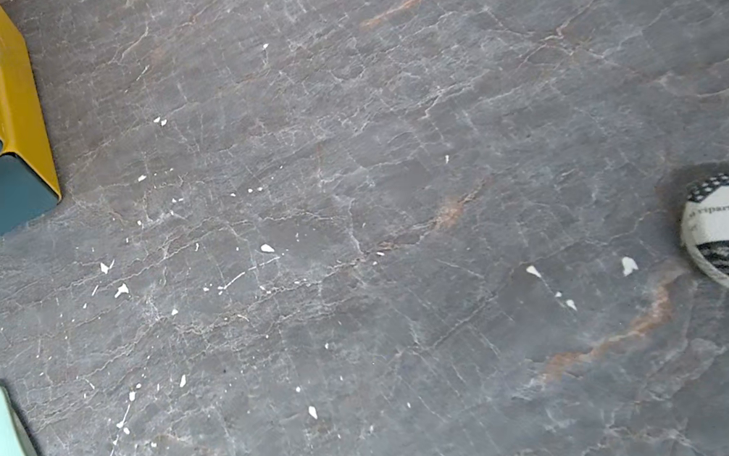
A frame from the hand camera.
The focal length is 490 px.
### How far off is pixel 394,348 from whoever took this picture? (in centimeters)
31.8 cm

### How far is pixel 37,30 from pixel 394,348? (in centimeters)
45.5 cm

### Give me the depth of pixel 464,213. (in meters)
0.356 m

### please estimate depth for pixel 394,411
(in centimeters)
30.4 cm

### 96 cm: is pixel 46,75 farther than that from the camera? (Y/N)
N

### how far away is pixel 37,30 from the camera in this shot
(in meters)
0.437 m

